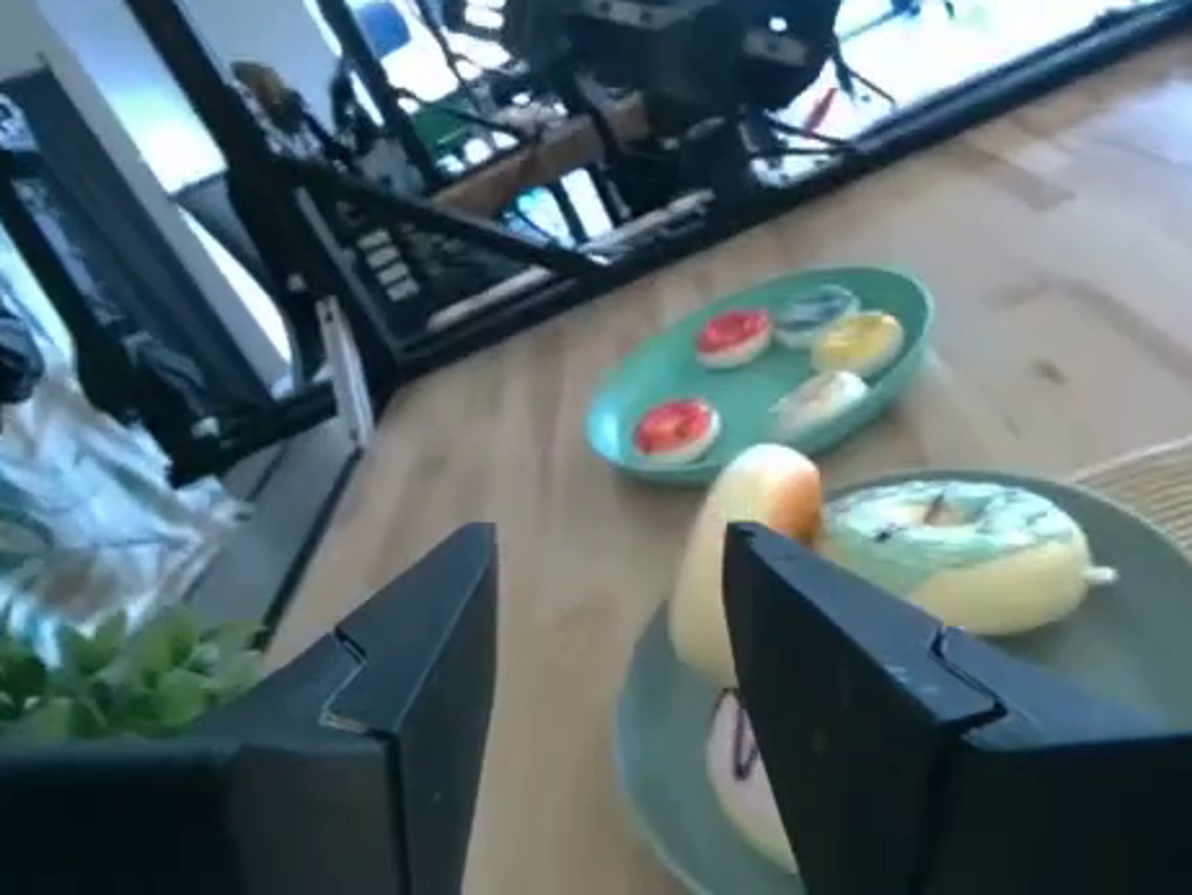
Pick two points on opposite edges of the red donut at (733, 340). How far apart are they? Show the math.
Actual size ≈ 4.8 cm
Edge pixels: (696, 338), (769, 338)
Apparent size = 769 - 696 = 73 px
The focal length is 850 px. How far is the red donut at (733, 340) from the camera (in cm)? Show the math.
Distance from the camera = focal length · actual size / apparent size = 850 · 4.8 / 73 = 55.9 cm
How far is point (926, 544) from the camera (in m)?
0.25
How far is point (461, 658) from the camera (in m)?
0.08
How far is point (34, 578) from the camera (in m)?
2.80
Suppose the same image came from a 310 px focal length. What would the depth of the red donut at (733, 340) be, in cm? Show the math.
Distance from the camera = focal length · actual size / apparent size = 310 · 4.8 / 73 = 20.4 cm
